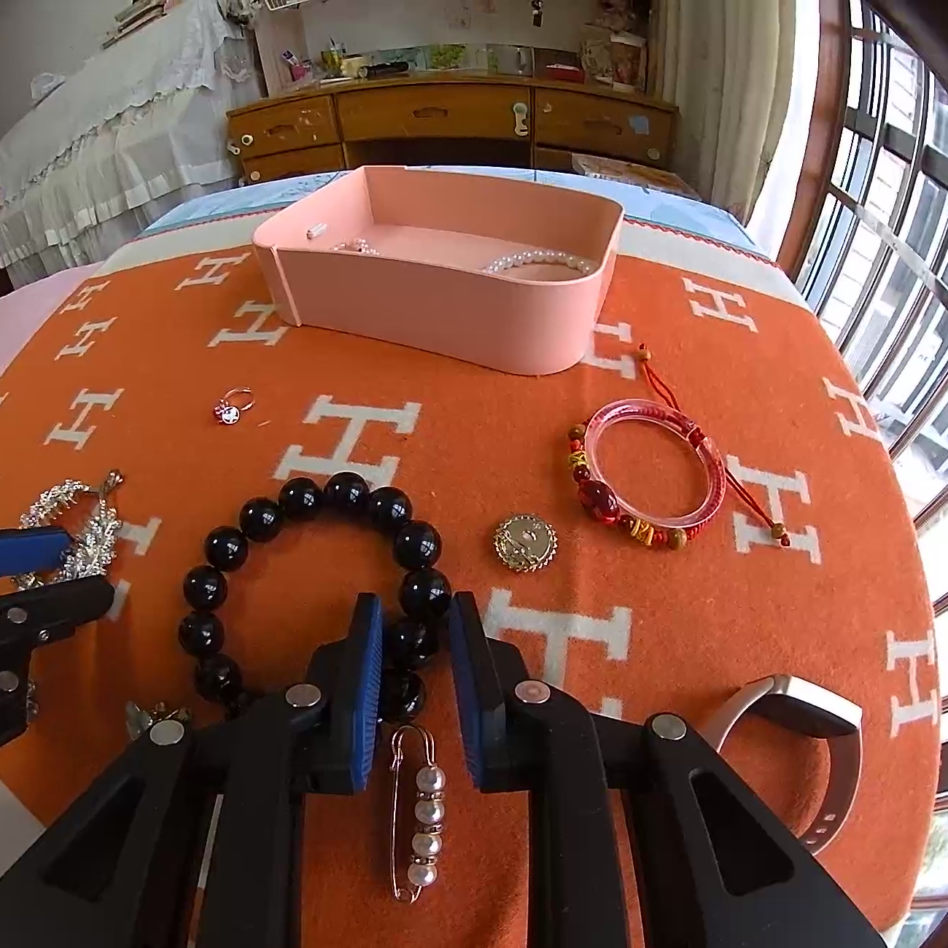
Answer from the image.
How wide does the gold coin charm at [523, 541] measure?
1.9 centimeters
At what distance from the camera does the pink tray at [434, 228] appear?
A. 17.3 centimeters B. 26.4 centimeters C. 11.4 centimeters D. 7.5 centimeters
B. 26.4 centimeters
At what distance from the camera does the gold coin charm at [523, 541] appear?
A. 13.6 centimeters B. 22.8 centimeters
A. 13.6 centimeters
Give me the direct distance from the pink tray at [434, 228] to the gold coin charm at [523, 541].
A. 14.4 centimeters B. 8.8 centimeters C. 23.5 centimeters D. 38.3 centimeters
C. 23.5 centimeters
